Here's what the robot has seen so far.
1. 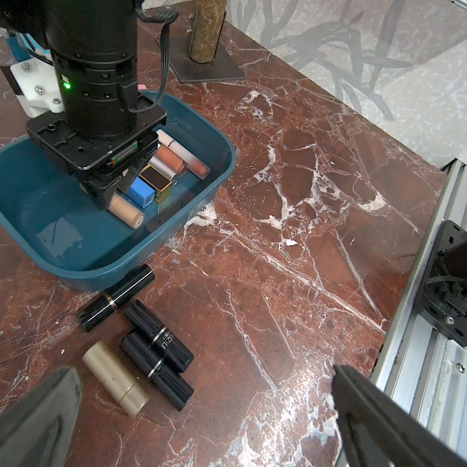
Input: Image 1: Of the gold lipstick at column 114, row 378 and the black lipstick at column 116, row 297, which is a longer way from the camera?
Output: the black lipstick
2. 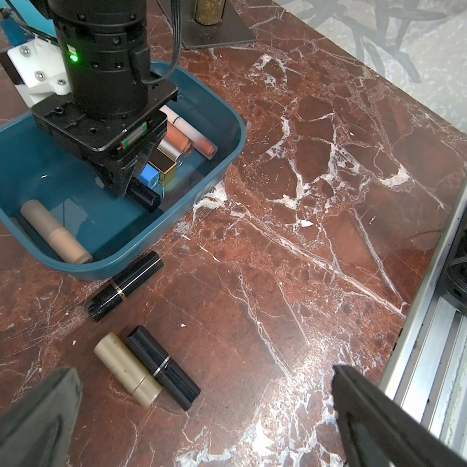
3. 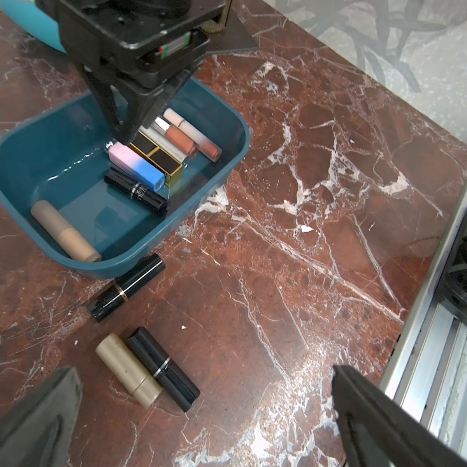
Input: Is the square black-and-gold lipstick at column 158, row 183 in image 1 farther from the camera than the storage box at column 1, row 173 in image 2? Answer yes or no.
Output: yes
